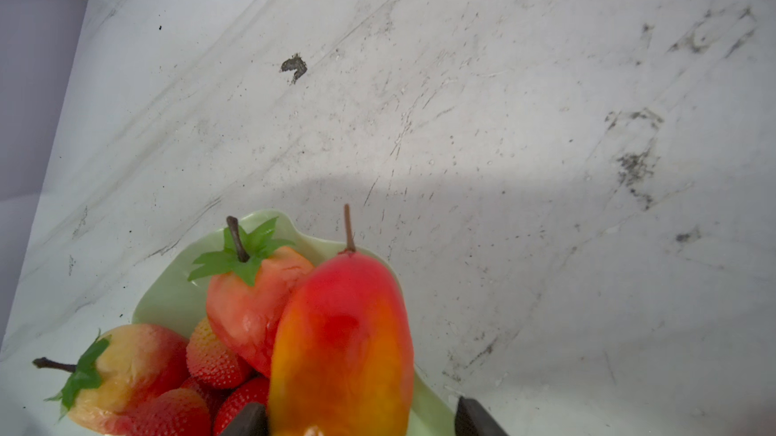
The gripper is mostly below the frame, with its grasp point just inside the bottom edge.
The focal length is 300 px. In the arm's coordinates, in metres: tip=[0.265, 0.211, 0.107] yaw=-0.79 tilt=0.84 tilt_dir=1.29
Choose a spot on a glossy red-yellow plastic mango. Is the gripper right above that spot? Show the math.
Glossy red-yellow plastic mango: pixel (342, 355)
Where the gripper would land: (354, 415)
Gap right in the image ≈ 0.002 m
Gap up in the image ≈ 0.018 m
Image right, in the arm's axes = (cos(yaw), sin(yaw)) = (cos(-0.79), sin(-0.79)) = (0.704, -0.710)
Image up, in the arm's axes = (-sin(yaw), cos(yaw)) = (0.710, 0.704)
Move = gap right · image right + gap up · image up = 0.002 · (0.704, -0.710) + 0.018 · (0.710, 0.704) = (0.014, 0.011) m
Goal = tip + move = (0.265, 0.211) + (0.014, 0.011) = (0.279, 0.222) m
Length of the move = √(0.014² + 0.011²) = 0.018 m
Lined up (within 0.02 m)? 0.018 < 0.02, so yes
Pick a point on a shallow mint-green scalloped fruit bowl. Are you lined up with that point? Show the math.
Shallow mint-green scalloped fruit bowl: pixel (167, 292)
Where the gripper would land: (354, 415)
Gap right in the image ≈ -0.156 m
Gap up in the image ≈ 0.047 m
Image right, in the arm's axes = (cos(yaw), sin(yaw)) = (cos(-0.79), sin(-0.79)) = (0.704, -0.710)
Image up, in the arm's axes = (-sin(yaw), cos(yaw)) = (0.710, 0.704)
Move = gap right · image right + gap up · image up = -0.156 · (0.704, -0.710) + 0.047 · (0.710, 0.704) = (-0.076, 0.144) m
Goal = tip + move = (0.265, 0.211) + (-0.076, 0.144) = (0.189, 0.355) m
Length of the move = √((-0.076)² + 0.144²) = 0.163 m
Lined up (within 0.02 m)? 0.163 ≥ 0.02, so no
